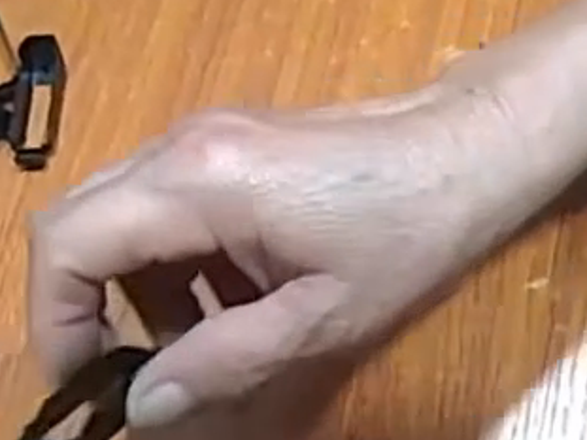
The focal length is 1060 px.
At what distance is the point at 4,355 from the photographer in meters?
0.410

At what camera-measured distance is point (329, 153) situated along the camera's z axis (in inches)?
10.42

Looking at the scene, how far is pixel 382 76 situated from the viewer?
0.436 m

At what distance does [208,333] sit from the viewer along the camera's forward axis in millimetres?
279

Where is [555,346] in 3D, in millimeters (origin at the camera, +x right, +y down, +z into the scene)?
(94, 45, 372)

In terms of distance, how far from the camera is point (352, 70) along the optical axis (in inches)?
17.32

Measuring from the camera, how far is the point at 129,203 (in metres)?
0.264

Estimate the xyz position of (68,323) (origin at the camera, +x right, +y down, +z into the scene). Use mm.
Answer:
(-57, 27, 279)

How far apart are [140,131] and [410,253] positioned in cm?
21.0

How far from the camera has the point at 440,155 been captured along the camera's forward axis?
0.889 ft

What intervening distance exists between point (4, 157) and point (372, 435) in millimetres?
194

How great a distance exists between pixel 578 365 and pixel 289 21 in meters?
0.190

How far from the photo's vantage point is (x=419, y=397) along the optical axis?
37.1cm

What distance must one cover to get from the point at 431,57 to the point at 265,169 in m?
0.195

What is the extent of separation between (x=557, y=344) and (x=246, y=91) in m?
0.166

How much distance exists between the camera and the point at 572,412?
358mm

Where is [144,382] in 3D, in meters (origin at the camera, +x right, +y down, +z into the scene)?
(-0.039, 0.043, 0.282)
